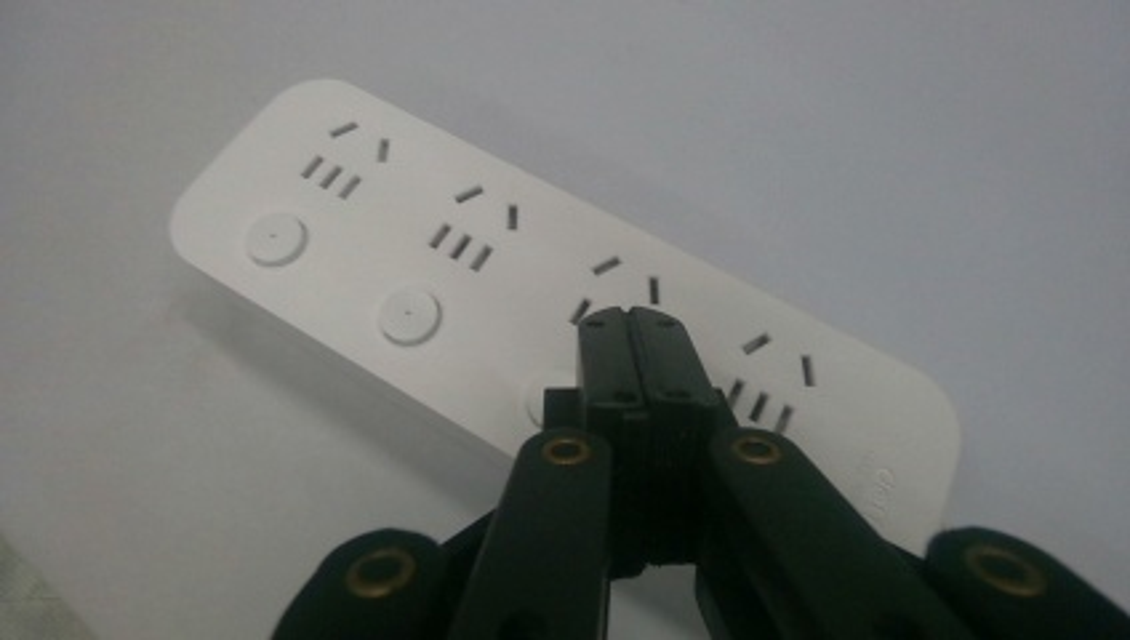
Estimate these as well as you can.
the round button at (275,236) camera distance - 15 cm
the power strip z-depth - 15 cm
